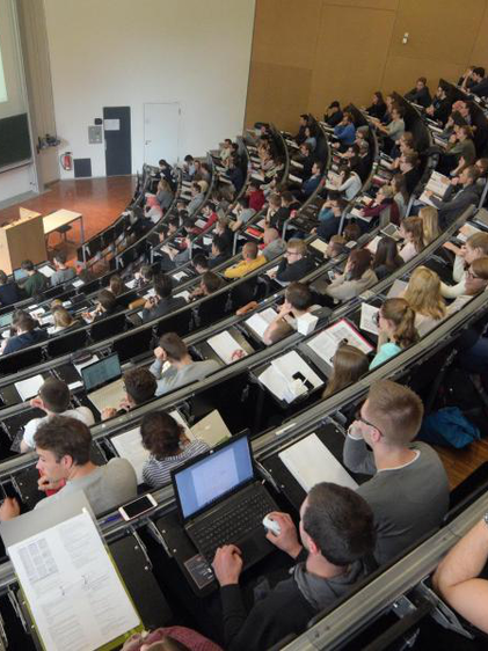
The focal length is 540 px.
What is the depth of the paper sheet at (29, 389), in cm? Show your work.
Endpoints: (17, 391), (44, 379)
Physical span ≈ 25.3 cm
Span in the image = sqrt((44 - 17)^2 + (391 - 379)^2) = 30 px
Depth = focal length * physical span / span in the image = 540 * 25.3 / 30 = 455.4 cm
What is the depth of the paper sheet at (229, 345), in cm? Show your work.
Endpoints: (215, 334), (238, 360)
Physical span ≈ 28.2 cm
Span in the image = sqrt((238 - 215)^2 + (360 - 334)^2) = 35 px
Depth = focal length * physical span / span in the image = 540 * 28.2 / 35 = 435.1 cm
